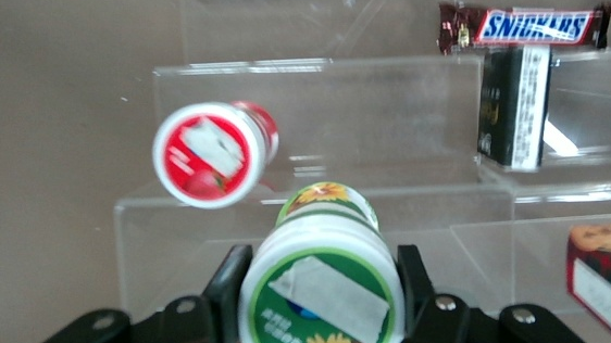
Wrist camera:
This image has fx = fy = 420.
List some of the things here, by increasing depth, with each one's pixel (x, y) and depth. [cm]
1. red and white container: [212, 154]; 21.4 cm
2. black box: [513, 106]; 25.0 cm

